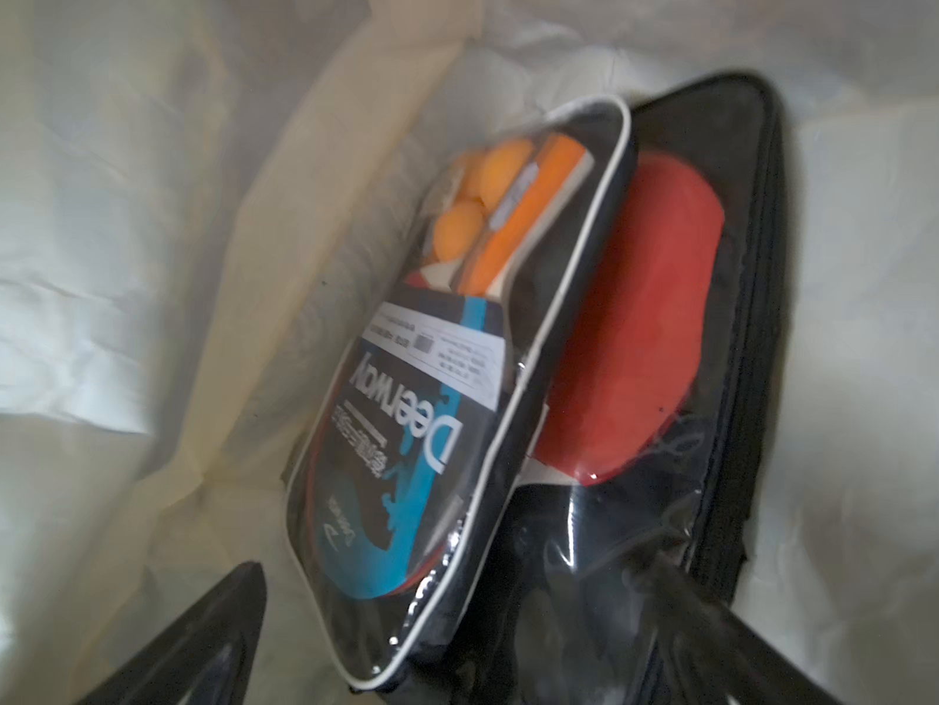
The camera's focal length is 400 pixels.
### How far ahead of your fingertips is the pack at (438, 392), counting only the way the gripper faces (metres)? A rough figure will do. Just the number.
0.09

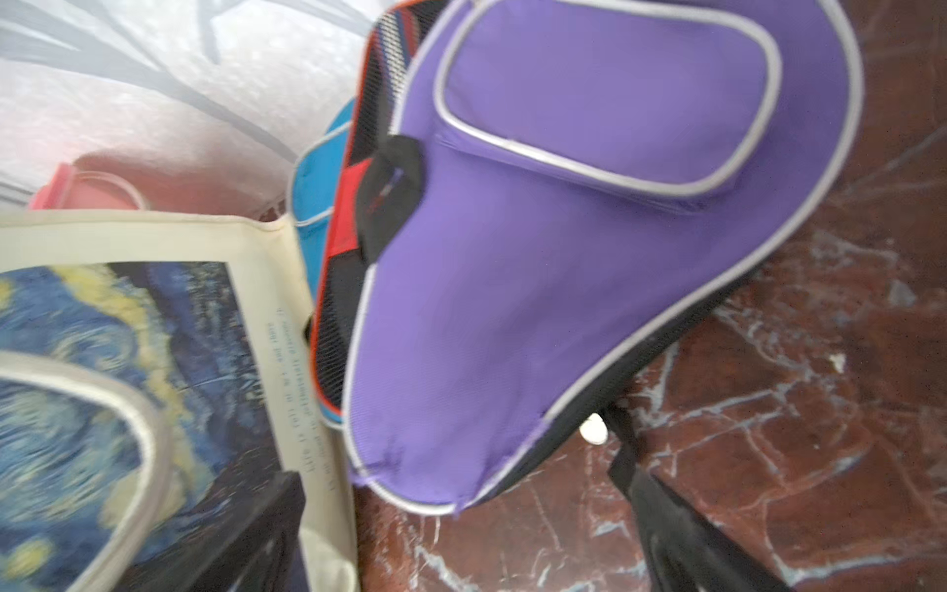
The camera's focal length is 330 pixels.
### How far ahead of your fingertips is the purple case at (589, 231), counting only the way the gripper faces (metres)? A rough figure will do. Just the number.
0.08

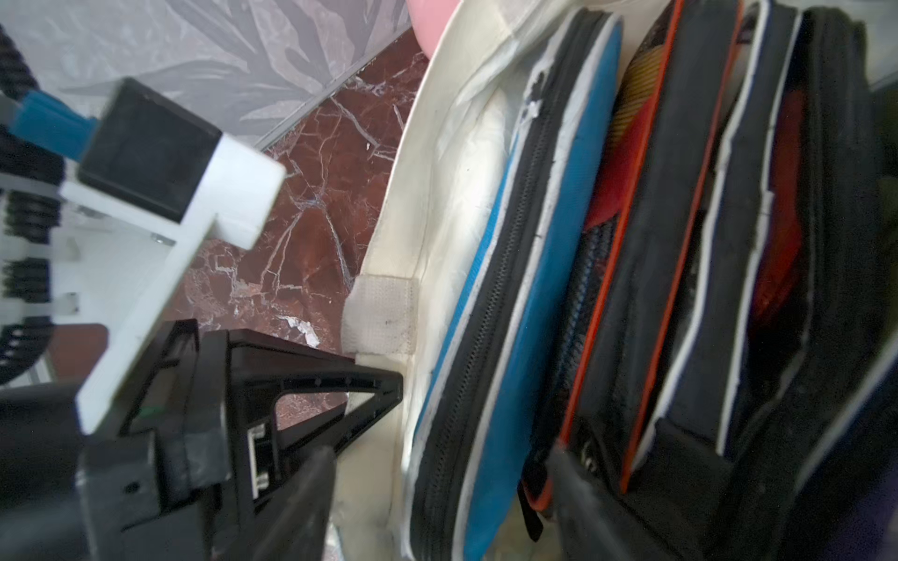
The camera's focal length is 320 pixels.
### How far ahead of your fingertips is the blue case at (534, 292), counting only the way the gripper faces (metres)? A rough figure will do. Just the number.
0.04

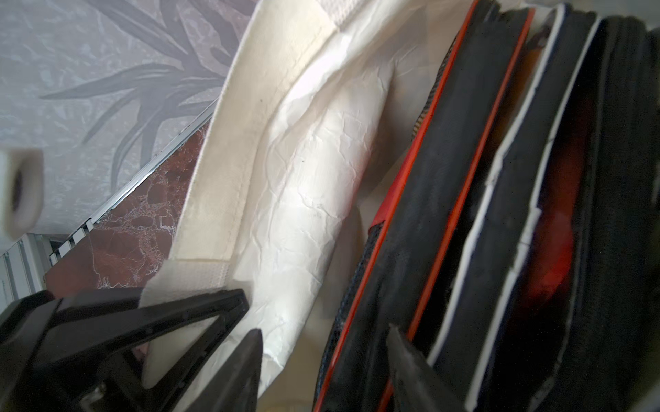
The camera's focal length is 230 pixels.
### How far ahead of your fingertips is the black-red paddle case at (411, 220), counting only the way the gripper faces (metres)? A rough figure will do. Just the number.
0.03

